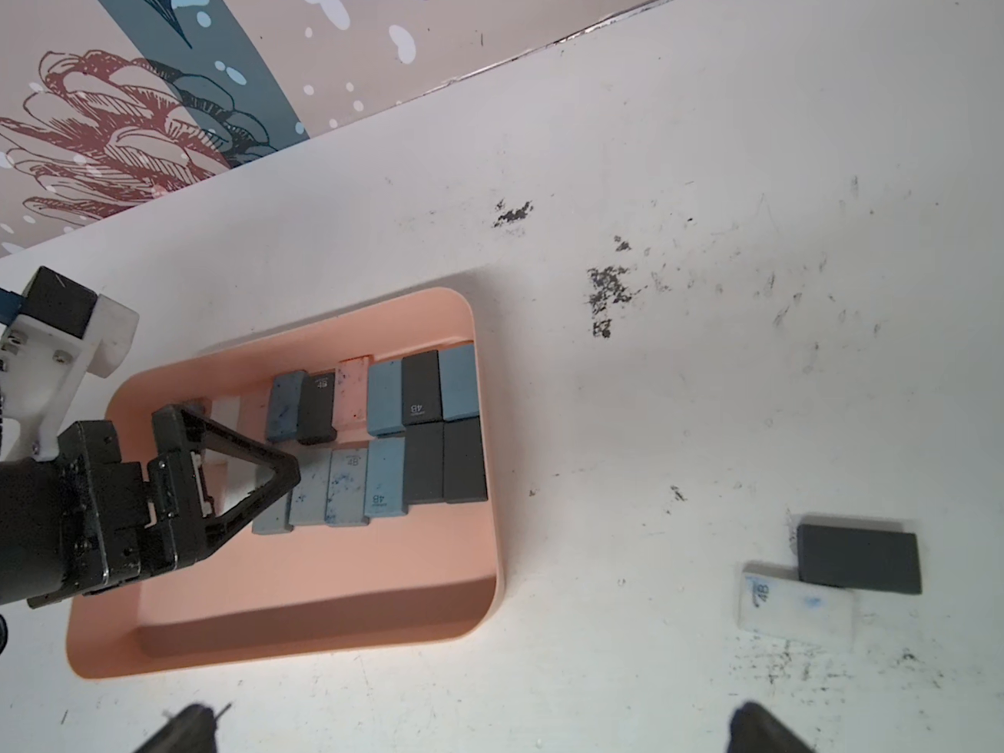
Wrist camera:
**What depth does the camera see the black eraser at [856, 556] at in cm? Round it. Digits only.**
23

**Check whether the width of the black eraser at [856, 556] is under 4.5 cm. (yes/no)**
yes

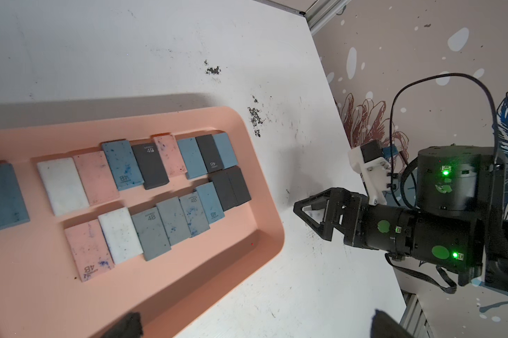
**What depth does the camera see the speckled pink eraser at [88, 250] at in cm? Round it. Digits only.**
20

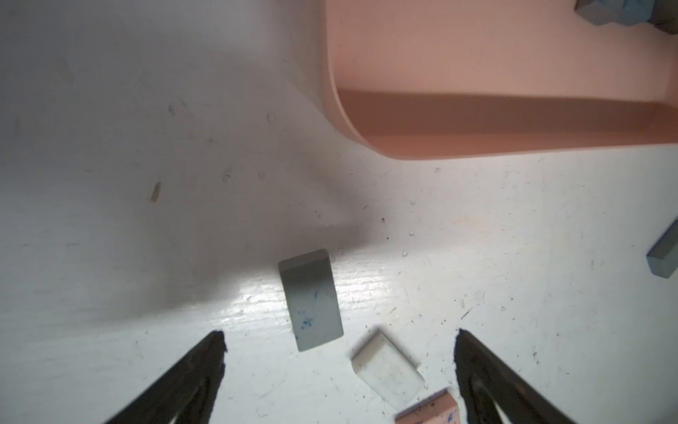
**What depth does the camera see the white eraser at [386, 366] at in cm? Round it. Digits only.**
14

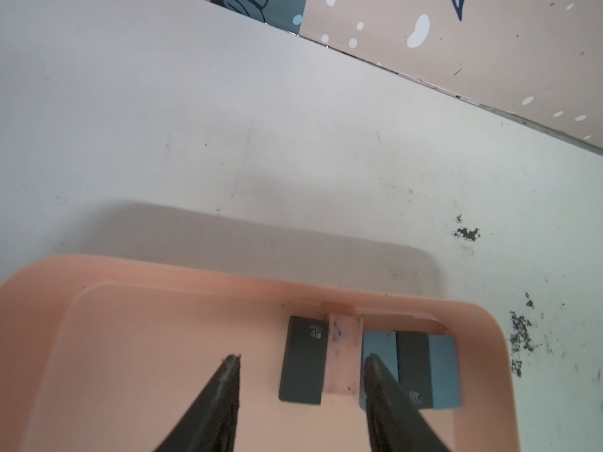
**What depth does the camera see the salmon-pink storage box at [21, 298] at in cm? Round it. Digits only.**
11

